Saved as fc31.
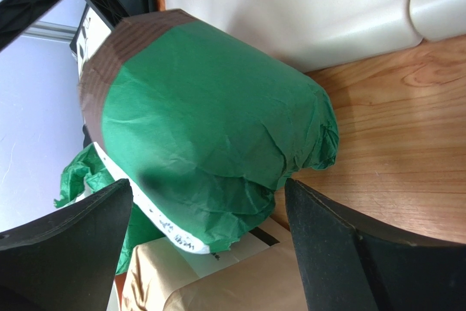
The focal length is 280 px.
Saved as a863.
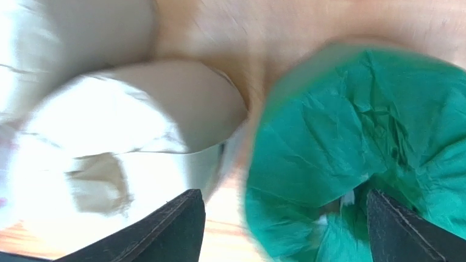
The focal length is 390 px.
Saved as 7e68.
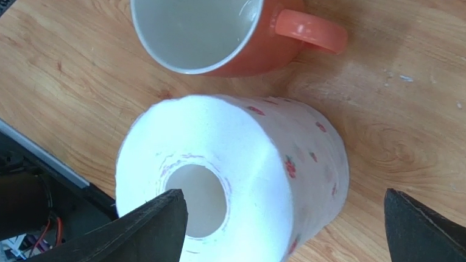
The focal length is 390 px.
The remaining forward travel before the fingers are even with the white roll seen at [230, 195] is 2.4 centimetres.
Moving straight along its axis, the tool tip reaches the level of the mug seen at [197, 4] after 15.4 centimetres.
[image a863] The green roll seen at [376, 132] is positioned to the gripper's right.
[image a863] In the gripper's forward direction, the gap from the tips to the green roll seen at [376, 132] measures 2.0 centimetres.
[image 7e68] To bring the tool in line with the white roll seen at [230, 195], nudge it left.
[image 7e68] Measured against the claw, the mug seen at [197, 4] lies left.
